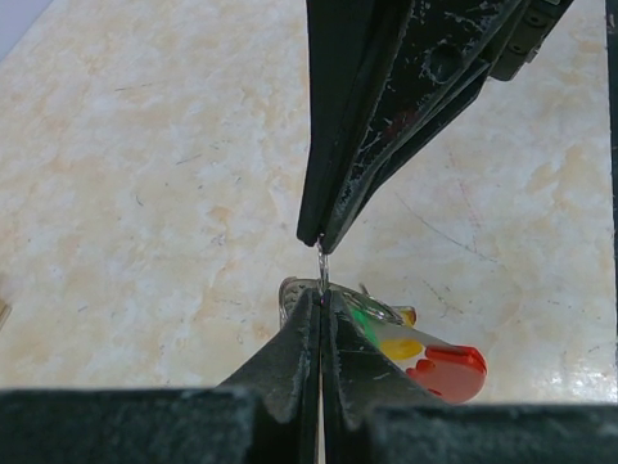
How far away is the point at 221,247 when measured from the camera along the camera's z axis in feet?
1.246

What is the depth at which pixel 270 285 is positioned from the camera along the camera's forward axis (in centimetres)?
34.8

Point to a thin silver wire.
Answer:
[323, 267]

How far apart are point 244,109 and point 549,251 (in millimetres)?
289

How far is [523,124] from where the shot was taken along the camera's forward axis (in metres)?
0.364

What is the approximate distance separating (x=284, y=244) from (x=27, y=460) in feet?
1.092

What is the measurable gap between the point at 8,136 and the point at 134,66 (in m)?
0.158

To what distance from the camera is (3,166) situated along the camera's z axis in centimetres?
52.7

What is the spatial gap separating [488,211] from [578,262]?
0.064m

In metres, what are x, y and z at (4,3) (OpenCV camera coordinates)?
(-0.403, -0.303, 0.672)

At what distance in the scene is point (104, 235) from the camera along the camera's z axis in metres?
0.423

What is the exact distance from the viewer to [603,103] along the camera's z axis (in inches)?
13.88

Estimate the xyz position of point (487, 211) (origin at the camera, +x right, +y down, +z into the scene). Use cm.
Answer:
(11.9, -1.4, 33.1)

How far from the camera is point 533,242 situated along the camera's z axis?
0.310 m

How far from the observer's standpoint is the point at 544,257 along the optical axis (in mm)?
302

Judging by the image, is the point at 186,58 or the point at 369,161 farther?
the point at 186,58

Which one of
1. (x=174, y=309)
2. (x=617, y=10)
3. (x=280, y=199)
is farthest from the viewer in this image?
(x=617, y=10)

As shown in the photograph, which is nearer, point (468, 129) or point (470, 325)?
point (470, 325)
